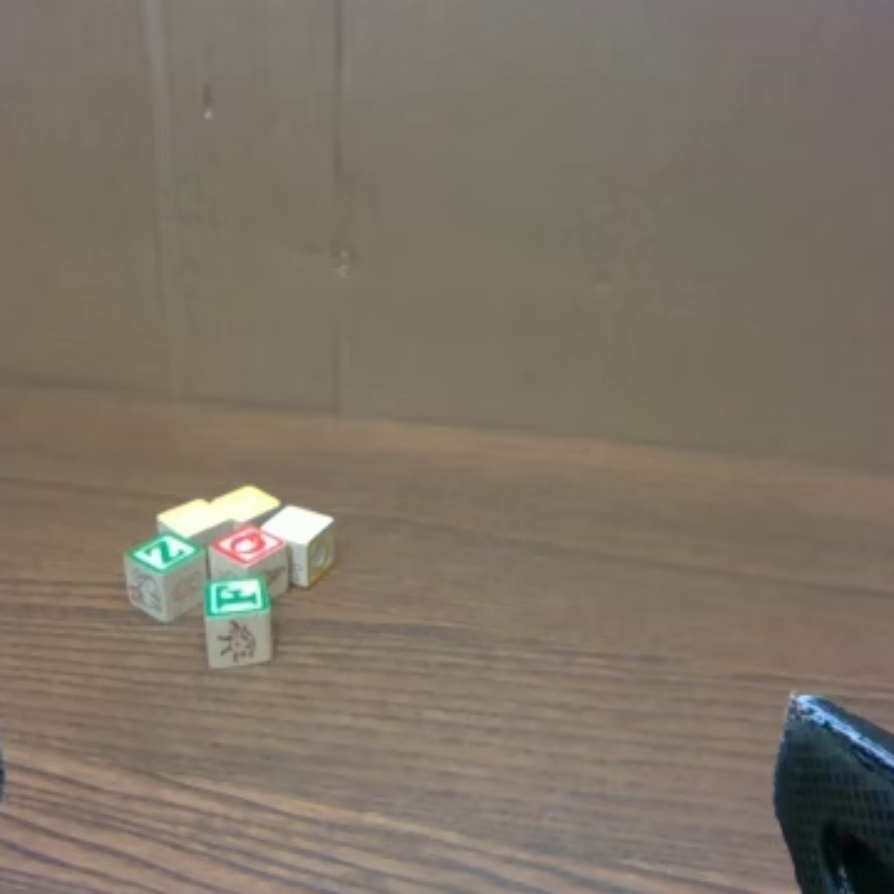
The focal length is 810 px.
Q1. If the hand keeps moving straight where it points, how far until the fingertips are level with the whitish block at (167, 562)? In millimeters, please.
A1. 271 millimeters

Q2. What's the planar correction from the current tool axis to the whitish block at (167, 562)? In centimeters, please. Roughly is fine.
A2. Left: 11 centimeters and down: 15 centimeters

